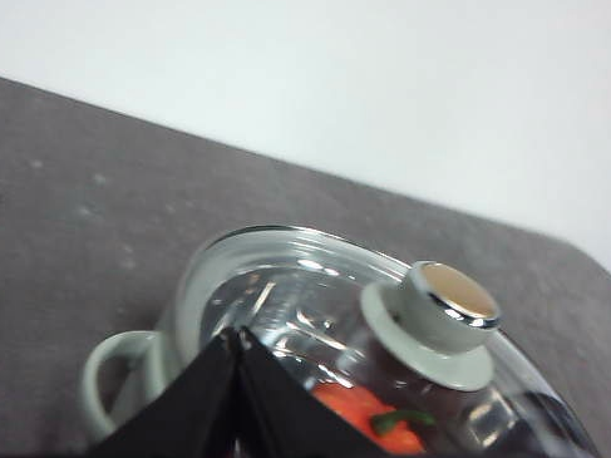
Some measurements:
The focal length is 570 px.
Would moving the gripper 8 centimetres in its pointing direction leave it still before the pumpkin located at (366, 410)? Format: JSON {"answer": true}
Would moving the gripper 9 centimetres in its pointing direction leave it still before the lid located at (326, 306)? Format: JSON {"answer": true}
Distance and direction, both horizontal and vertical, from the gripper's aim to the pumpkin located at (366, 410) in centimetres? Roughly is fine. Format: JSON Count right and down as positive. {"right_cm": 7, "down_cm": 13}
